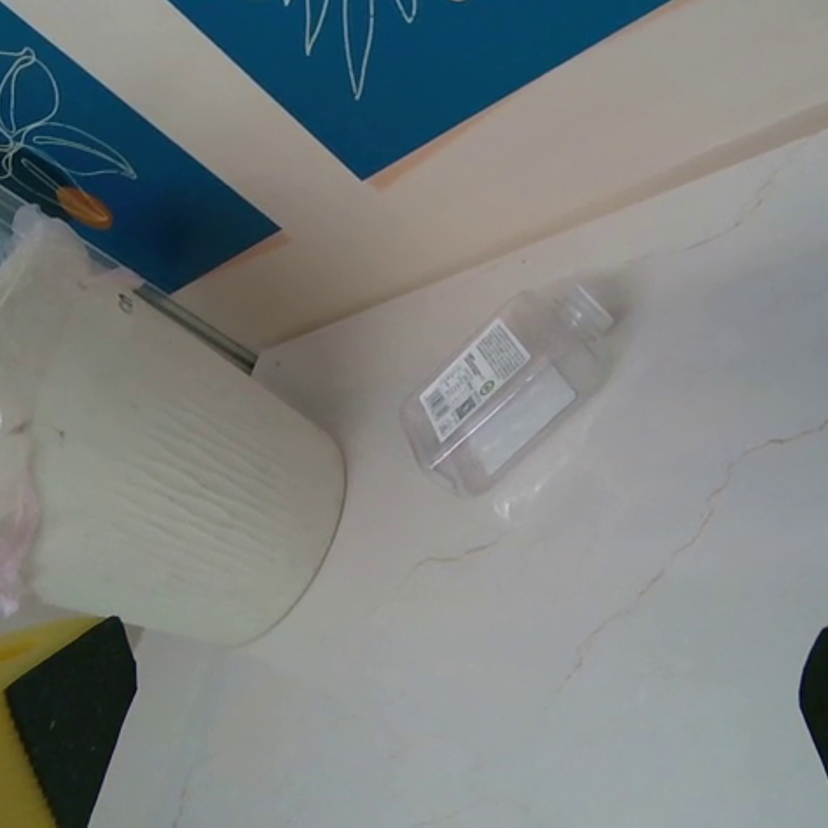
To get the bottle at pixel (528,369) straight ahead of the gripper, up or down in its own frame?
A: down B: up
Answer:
A
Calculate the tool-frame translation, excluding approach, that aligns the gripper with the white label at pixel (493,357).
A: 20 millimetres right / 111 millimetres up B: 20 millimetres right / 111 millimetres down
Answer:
B
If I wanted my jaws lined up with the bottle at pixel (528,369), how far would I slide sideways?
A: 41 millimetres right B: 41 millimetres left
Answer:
A
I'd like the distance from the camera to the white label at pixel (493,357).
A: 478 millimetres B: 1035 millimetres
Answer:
A
